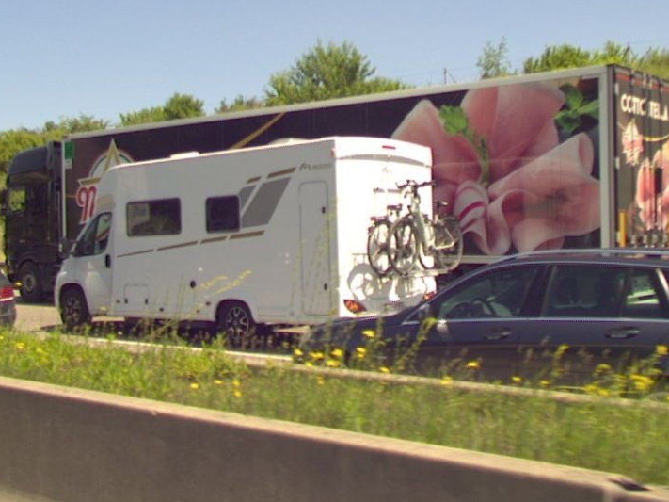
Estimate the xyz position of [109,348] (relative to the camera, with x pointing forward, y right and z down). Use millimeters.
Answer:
(13344, -3249, 1350)

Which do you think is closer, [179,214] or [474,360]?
[474,360]

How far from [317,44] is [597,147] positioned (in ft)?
71.7

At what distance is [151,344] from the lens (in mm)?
13863

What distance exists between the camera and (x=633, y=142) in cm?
1408

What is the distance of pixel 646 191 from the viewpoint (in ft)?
47.3

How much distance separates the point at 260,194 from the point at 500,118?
4.31m

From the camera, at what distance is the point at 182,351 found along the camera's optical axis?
42.4ft

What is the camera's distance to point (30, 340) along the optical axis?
14664 millimetres

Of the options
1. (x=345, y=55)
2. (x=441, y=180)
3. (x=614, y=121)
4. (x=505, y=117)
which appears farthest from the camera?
(x=345, y=55)

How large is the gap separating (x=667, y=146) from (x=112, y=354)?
9.17 meters

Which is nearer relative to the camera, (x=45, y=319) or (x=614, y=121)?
(x=45, y=319)

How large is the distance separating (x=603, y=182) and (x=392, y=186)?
330 centimetres

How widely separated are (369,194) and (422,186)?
3.71 ft

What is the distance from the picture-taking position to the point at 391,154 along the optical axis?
1279cm

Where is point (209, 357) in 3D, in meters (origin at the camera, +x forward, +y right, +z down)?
(12.18, -1.64, 1.34)

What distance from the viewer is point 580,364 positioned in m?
6.60

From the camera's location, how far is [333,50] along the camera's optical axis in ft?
112

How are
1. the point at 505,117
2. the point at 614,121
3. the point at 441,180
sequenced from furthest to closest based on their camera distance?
the point at 505,117
the point at 614,121
the point at 441,180

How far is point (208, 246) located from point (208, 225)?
287 millimetres

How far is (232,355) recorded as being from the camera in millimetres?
12274

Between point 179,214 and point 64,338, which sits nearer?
point 179,214

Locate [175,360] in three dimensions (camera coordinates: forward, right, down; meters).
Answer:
(11.96, -2.05, 1.36)
